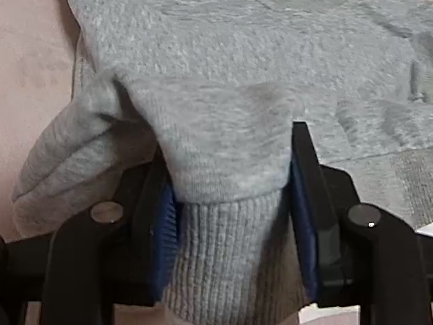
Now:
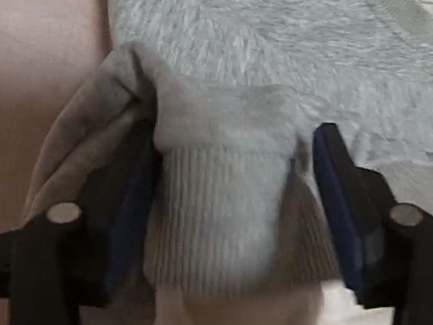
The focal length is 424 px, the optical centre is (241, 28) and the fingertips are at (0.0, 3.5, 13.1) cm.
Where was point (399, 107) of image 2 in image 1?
[268, 45]
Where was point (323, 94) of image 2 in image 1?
[205, 38]
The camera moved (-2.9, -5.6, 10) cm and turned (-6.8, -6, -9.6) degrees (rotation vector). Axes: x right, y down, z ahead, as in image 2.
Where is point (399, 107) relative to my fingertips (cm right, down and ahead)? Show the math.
In image 1: (268, 45)
Lens distortion: large, but it has little effect on this depth
With the camera's turn undone = (268, 45) rotated by (6.8, 6, 9.6) degrees = (314, 3)
Shift in y = 3 - 107 = -104 px
Pixels from centre = 3 - 28 = -25 px
Depth = (focal length * move down - pixels from centre * move ahead) / shift = (424 * (-5.6) - (-25) * 10) / (-104) = (-2374.4 - (-250)) / (-104) = -2124.4 / (-104) = 20.4 cm
Right of the camera: about 8.1 cm
Down from the camera: about 4.0 cm
Offset = (right, down, depth) - fingertips = (8.1, 4.0, 20.4) - (0.0, 3.5, 13.1) = (8.1, 0.5, 7.3) cm
Between the fingers? no
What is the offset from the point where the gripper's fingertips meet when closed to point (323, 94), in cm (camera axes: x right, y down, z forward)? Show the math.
In image 1: (205, 38)
Lens distortion: small
With the camera's turn undone = (205, 38) rotated by (6.8, 6, 9.6) degrees = (252, -15)
Shift in y = -15 - 94 = -109 px
Pixels from centre = -15 - 28 = -43 px
Depth = (focal length * move down - pixels from centre * move ahead) / shift = (424 * (-5.6) - (-43) * 10) / (-109) = (-2374.4 - (-430)) / (-109) = -1944.4 / (-109) = 17.8 cm
Right of the camera = (x - centre x) * depth / focal length = (323 - 241) * 17.8 / 424 = 3.4 cm
Down from the camera = (y - centre y) * depth / focal length = (94 - 28) * 17.8 / 424 = 2.8 cm
Offset = (right, down, depth) - fingertips = (3.4, 2.8, 17.8) - (0.0, 3.5, 13.1) = (3.4, -0.7, 4.7) cm
Between the fingers? no
